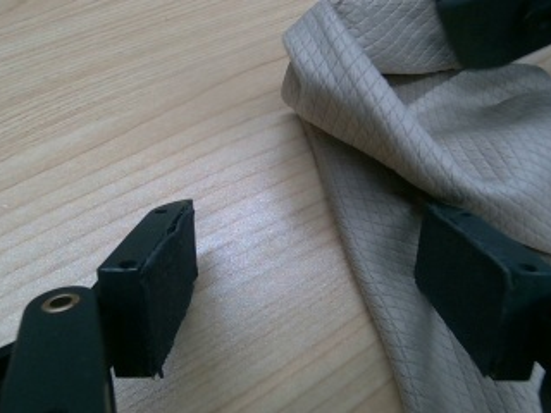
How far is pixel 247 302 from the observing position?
0.103 meters

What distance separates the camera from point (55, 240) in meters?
0.111

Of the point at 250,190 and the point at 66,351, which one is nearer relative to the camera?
the point at 66,351

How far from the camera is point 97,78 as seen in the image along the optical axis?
0.146 meters

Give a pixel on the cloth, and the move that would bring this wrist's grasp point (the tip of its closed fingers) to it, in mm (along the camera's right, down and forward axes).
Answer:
(510, 164), offset (47, -17, -27)

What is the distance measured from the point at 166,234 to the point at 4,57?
0.135 meters

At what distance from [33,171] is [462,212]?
0.129 meters

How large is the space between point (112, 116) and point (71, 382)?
0.110m

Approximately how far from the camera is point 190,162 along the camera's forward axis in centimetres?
12.6

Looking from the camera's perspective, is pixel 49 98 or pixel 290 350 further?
pixel 49 98

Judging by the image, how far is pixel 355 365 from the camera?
0.095 metres

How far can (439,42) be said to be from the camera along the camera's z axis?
0.099 meters

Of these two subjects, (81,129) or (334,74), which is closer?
(334,74)

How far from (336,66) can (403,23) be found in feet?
0.099

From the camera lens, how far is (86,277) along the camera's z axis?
105mm

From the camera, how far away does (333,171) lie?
4.75 inches

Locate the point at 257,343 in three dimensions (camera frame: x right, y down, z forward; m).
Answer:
(-0.005, 0.036, 0.097)

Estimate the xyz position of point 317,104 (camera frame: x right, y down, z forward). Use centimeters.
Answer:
(1.0, -2.5, 9.1)
